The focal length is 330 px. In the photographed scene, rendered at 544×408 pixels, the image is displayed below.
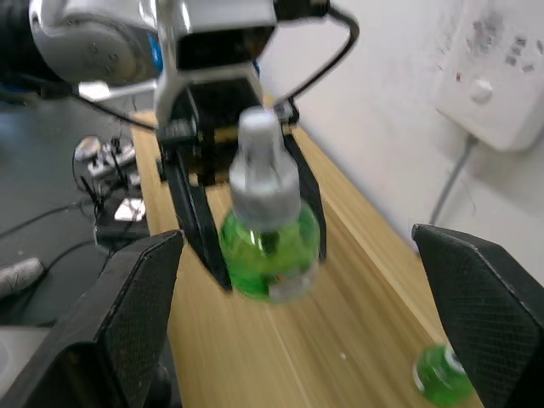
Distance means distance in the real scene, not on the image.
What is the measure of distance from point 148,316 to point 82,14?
0.691ft

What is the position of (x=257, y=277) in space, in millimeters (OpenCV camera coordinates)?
(-6, 30, 132)

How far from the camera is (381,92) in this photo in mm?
435

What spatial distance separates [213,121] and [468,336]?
0.126 meters

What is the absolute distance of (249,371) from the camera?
28.9cm

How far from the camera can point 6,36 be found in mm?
216

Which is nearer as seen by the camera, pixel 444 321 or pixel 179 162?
pixel 444 321

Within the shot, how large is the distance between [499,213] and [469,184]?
0.131 feet

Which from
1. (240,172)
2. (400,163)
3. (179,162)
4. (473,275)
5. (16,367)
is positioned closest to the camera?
(473,275)

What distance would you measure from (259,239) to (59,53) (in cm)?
19.7

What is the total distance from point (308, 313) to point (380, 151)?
259 millimetres

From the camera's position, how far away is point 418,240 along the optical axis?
0.103 meters

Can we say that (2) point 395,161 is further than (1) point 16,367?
Yes

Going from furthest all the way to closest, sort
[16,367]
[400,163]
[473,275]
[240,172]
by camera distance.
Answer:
[400,163] → [16,367] → [240,172] → [473,275]

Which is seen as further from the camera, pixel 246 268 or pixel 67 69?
pixel 67 69

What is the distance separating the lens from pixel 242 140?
0.359 ft

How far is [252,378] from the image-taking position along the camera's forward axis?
28.5 centimetres

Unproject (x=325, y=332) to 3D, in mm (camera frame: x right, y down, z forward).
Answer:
(50, 125, 316)

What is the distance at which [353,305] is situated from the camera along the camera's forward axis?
1.108ft

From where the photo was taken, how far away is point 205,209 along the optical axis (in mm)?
151

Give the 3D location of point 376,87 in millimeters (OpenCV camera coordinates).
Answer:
(140, -153, 441)

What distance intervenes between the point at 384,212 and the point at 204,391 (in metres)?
0.340

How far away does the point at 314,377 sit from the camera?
11.22 inches
